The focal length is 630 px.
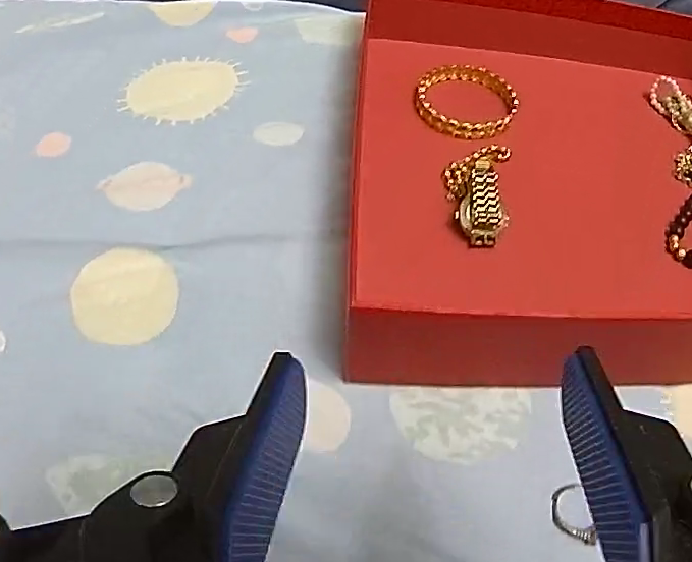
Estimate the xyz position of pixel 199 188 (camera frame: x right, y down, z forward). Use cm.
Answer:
(-6.7, -4.0, 28.0)

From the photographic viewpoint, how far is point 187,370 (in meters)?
0.226

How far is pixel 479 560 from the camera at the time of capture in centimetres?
18.9

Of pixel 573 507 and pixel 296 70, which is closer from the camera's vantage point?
pixel 573 507

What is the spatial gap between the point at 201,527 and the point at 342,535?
0.125 m

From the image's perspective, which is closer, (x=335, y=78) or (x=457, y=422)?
(x=457, y=422)

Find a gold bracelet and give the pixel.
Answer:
(464, 103)

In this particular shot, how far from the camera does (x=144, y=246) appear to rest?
25.8cm

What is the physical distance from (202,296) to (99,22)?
0.226 m

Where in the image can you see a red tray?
(597,334)

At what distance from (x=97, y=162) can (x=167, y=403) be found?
5.20 inches

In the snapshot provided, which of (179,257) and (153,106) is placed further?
(153,106)

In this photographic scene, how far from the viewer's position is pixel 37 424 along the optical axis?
0.676ft

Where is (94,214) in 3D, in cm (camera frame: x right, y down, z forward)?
(-11.3, -2.7, 26.6)

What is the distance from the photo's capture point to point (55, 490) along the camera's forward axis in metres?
0.192

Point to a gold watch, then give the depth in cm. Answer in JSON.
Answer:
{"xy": [483, 205], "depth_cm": 26.6}

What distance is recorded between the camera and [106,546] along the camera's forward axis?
72 mm

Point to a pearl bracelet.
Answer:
[688, 123]

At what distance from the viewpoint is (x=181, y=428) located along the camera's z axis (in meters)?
0.212

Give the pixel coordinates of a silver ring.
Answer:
(571, 515)

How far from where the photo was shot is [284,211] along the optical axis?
27.5cm

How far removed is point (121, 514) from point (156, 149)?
0.244 m
